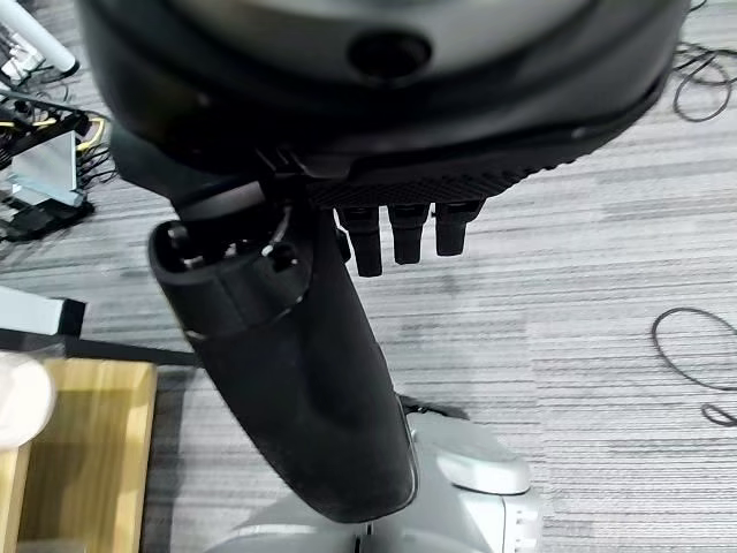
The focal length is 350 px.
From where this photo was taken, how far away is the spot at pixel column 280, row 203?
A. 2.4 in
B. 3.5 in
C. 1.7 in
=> A.
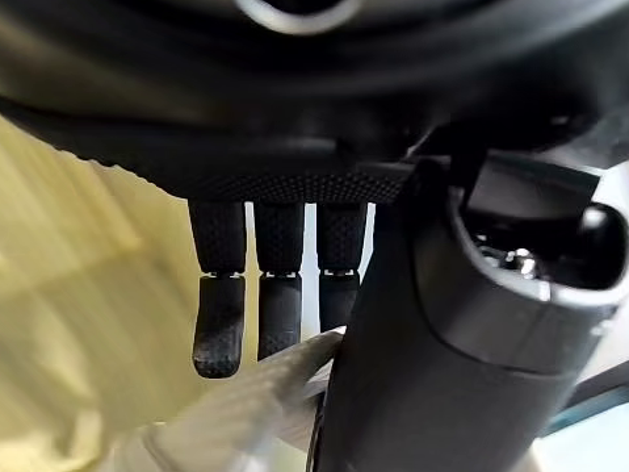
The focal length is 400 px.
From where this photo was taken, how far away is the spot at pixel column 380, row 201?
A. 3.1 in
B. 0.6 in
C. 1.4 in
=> A.
